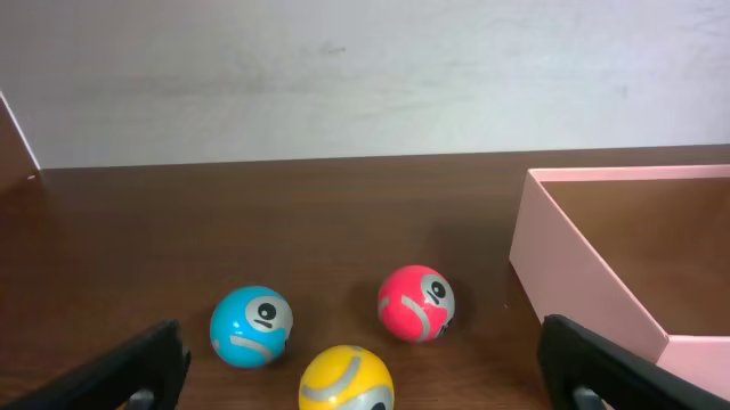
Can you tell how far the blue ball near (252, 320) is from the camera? Around 25.1 centimeters.
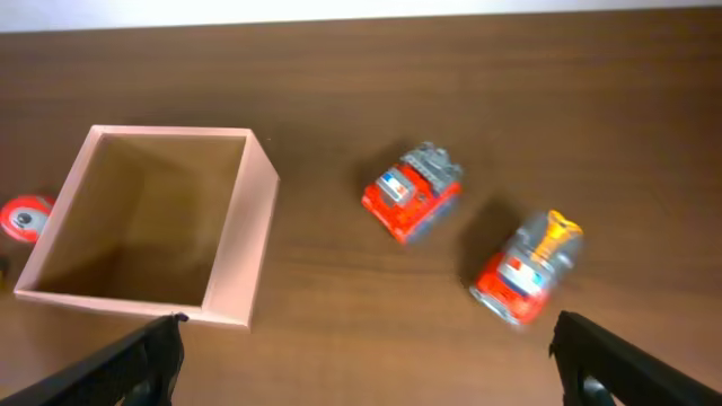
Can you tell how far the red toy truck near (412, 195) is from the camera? Around 37.0 centimeters.
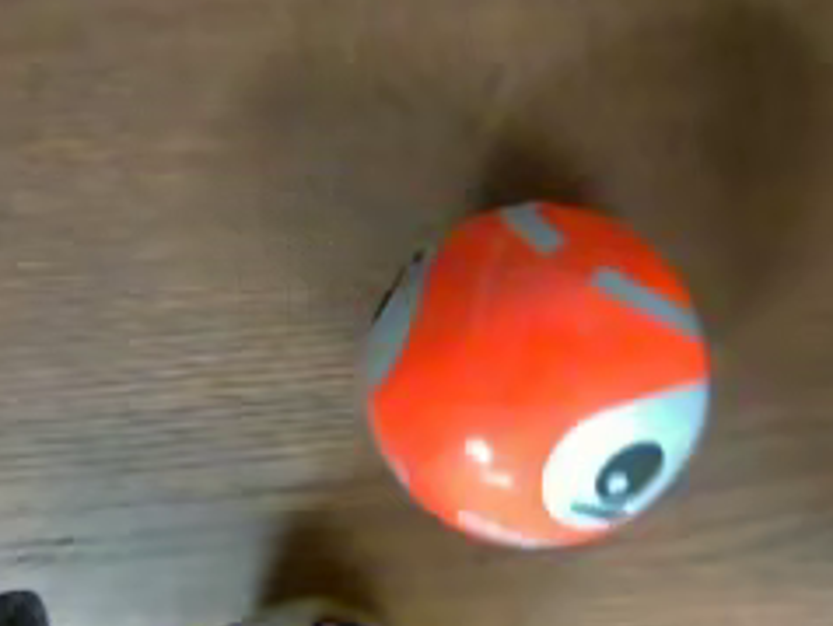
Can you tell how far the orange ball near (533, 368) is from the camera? Around 17.5 centimeters.
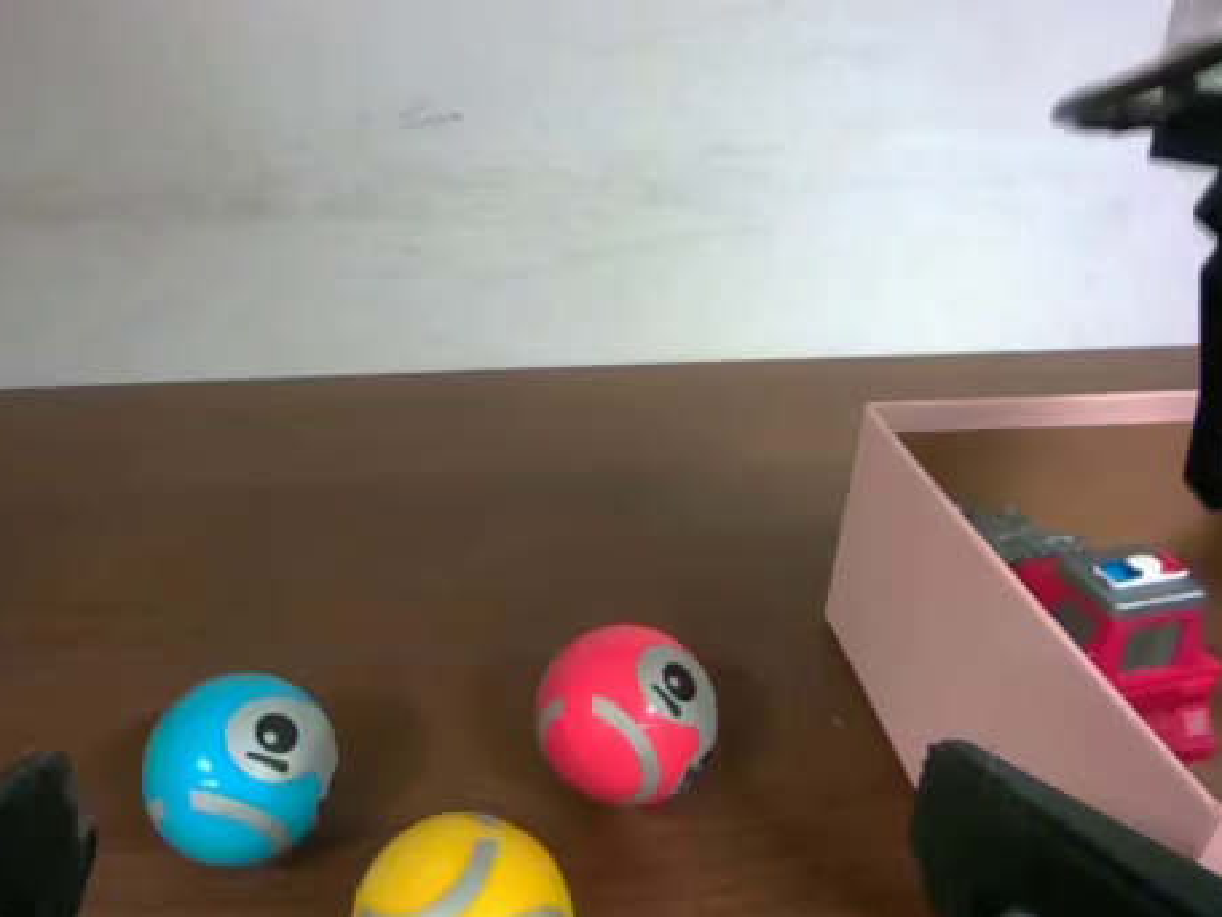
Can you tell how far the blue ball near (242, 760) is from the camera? Around 25.1 centimeters.
